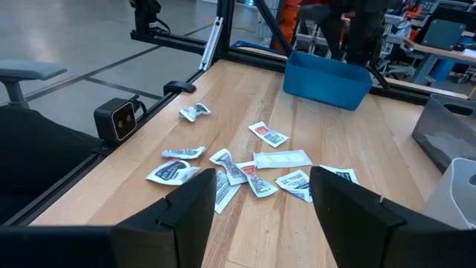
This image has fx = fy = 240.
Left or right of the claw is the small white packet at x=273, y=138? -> Right.
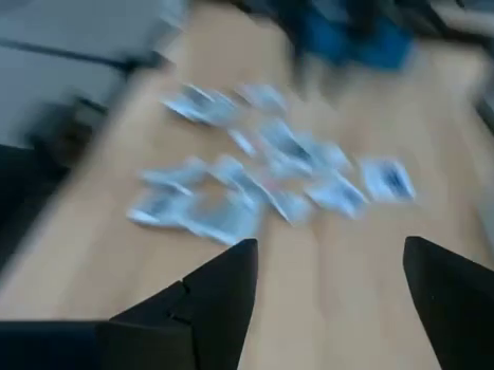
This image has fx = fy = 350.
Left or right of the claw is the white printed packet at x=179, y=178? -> Left.
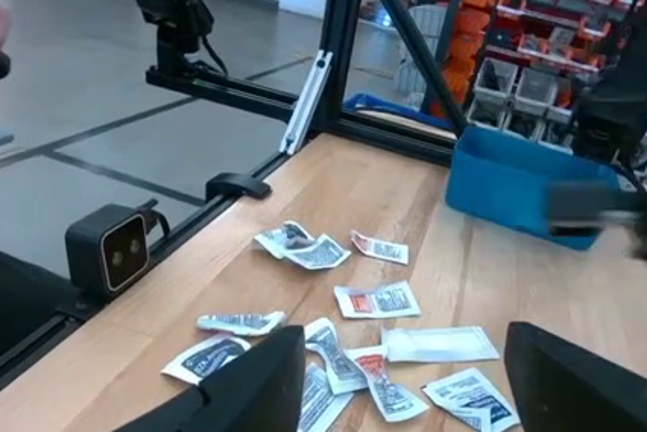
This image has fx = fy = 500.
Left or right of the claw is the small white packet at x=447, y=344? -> Right.
